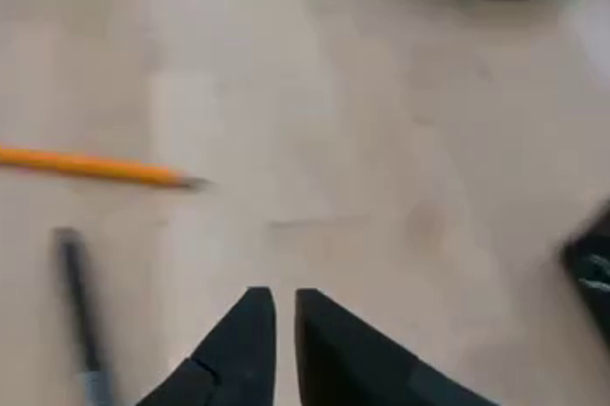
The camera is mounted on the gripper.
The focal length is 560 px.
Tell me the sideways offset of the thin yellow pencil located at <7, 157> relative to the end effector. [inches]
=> 4.4 in to the left
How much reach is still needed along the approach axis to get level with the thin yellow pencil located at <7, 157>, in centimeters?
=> ~15.4 cm
